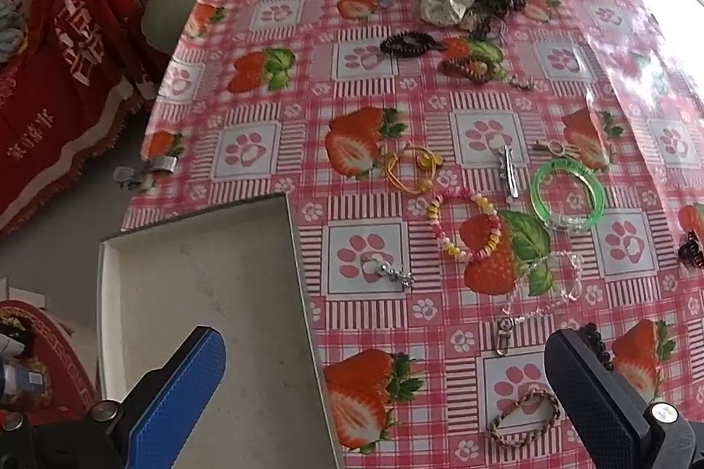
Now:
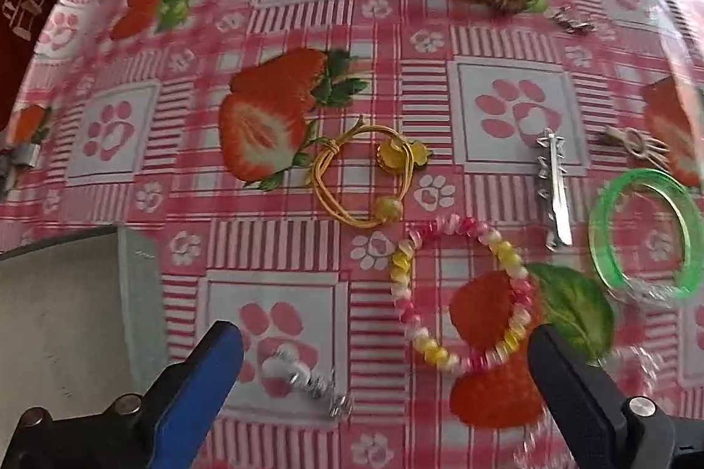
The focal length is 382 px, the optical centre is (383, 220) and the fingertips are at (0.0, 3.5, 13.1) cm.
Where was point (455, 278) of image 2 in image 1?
[461, 218]
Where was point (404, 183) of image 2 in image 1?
[432, 174]
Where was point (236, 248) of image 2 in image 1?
[345, 209]
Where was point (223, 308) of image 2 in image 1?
[339, 239]
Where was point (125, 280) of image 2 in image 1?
[291, 226]
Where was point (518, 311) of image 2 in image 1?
[494, 231]
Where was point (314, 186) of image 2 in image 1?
[388, 176]
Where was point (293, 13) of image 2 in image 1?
[360, 85]
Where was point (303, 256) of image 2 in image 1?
[383, 210]
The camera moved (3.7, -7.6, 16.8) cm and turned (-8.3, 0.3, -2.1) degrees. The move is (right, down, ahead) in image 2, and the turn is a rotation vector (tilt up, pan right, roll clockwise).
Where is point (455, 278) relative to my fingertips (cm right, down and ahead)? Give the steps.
In image 1: (461, 218)
Lens distortion: small
Corrected for the turn = (461, 218) rotated by (8.3, -0.3, 2.1) degrees = (461, 165)
Disparity in y = 165 - 278 = -113 px
Pixels from centre = 165 - 220 = -55 px
Depth = (focal length · move down - pixels from centre · move ahead) / disparity = (382 · (-7.6) - (-55) · 16.8) / (-113) = (-2903.2 - (-924)) / (-113) = -1979.2 / (-113) = 17.5 cm
Right of the camera = (x - centre x) · depth / focal length = (455 - 383) · 17.5 / 382 = 3.3 cm
Down from the camera = (y - centre y) · depth / focal length = (278 - 220) · 17.5 / 382 = 2.7 cm
From the fingertips = (right, down, depth) - fingertips = (3.3, 2.7, 17.5) - (0.0, 3.5, 13.1) = (3.3, -0.8, 4.4) cm
Between the fingers? no
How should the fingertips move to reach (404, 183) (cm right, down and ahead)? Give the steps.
In image 1: (432, 174)
Lens distortion: small
Corrected for the turn = (432, 174) rotated by (8.3, -0.3, 2.1) degrees = (434, 118)
Disparity in y = 118 - 183 = -65 px
Pixels from centre = 118 - 220 = -102 px
Depth = (focal length · move down - pixels from centre · move ahead) / disparity = (382 · (-7.6) - (-102) · 16.8) / (-65) = (-2903.2 - (-1713.6)) / (-65) = -1189.6 / (-65) = 18.3 cm
Right of the camera = (x - centre x) · depth / focal length = (404 - 383) · 18.3 / 382 = 1.0 cm
Down from the camera = (y - centre y) · depth / focal length = (183 - 220) · 18.3 / 382 = -1.8 cm
From the fingertips = (right, down, depth) - fingertips = (1.0, -1.8, 18.3) - (0.0, 3.5, 13.1) = (1.0, -5.3, 5.2) cm
Between the fingers? no
